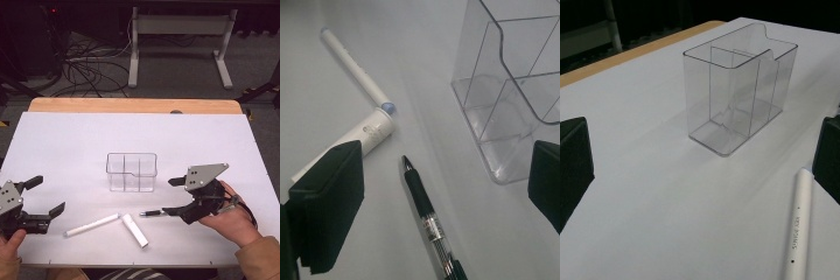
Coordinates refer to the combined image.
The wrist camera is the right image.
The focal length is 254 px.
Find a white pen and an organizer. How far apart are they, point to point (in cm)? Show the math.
White pen: at (797, 232), depth ≈ 19.2 cm
Organizer: at (740, 88), depth ≈ 23.1 cm
Offset across the image ≈ 12.3 cm
Depth offset = 23.1 - 19.2 = 3.9 cm
Straight-line distance = √(offset across the image² + depth offset²) = √(12.3² + 3.9²) = 12.9 cm
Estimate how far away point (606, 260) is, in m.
0.195
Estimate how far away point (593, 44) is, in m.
1.800
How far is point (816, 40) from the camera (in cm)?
53.3
